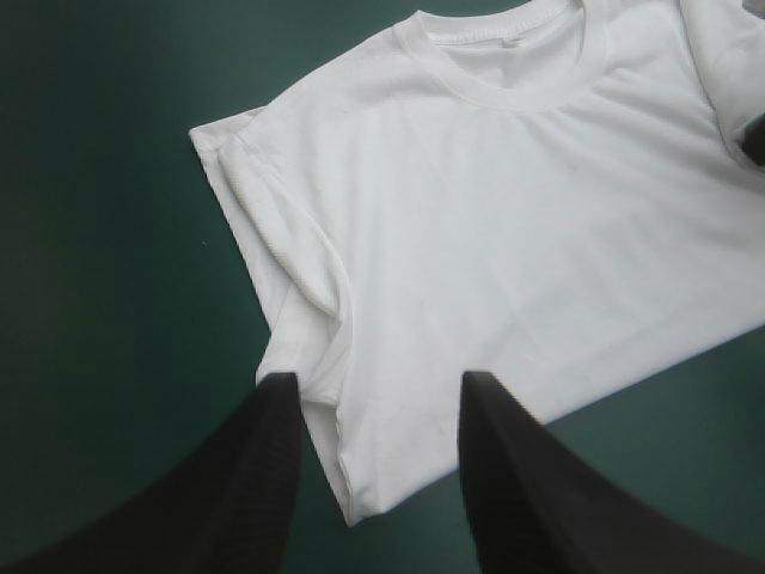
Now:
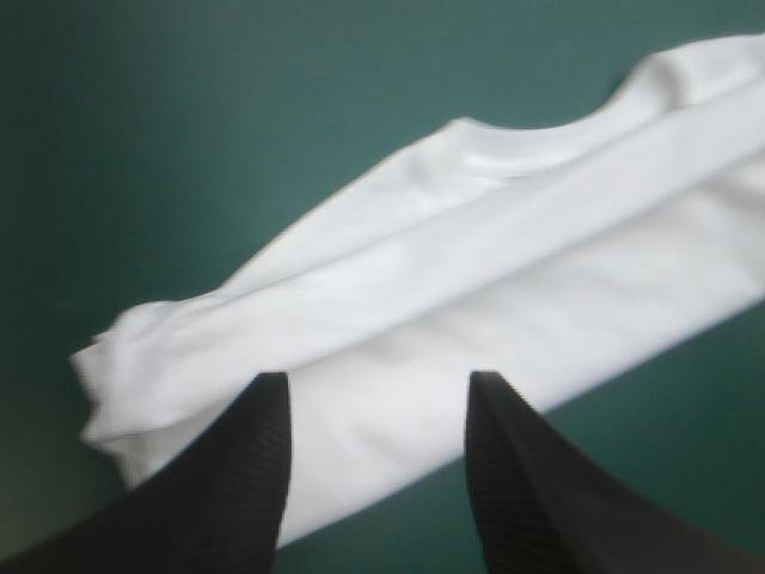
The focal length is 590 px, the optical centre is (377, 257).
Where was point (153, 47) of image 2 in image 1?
[239, 97]
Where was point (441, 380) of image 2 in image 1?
[444, 287]
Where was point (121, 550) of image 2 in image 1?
on the gripper
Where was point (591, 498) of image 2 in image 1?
on the gripper
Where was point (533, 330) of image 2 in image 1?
[511, 250]
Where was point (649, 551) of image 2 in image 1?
on the gripper
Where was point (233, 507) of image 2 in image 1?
on the gripper
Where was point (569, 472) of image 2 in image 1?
on the gripper
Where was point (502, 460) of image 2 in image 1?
on the gripper
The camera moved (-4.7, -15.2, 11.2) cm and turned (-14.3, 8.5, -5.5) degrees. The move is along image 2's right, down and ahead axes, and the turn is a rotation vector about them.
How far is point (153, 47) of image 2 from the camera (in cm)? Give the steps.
Same point in image 1: (239, 97)
Lens distortion: small
With the camera's turn undone = (239, 97) rotated by (14.3, -8.5, 5.5) degrees = (147, -110)
Shift in y = -110 - 47 = -157 px
Pixels from centre = -110 - 257 = -367 px
Depth = (focal length * move down - pixels from centre * move ahead) / shift = (590 * (-15.2) - (-367) * 11.2) / (-157) = (-8968 - (-4110.4)) / (-157) = -4857.6 / (-157) = 30.9 cm
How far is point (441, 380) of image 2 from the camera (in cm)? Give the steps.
Same point in image 1: (444, 287)
Lens distortion: small
With the camera's turn undone = (444, 287) rotated by (14.3, -8.5, 5.5) degrees = (360, 141)
Shift in y = 141 - 380 = -239 px
Pixels from centre = 141 - 257 = -116 px
Depth = (focal length * move down - pixels from centre * move ahead) / shift = (590 * (-15.2) - (-116) * 11.2) / (-239) = (-8968 - (-1299.2)) / (-239) = -7668.8 / (-239) = 32.1 cm
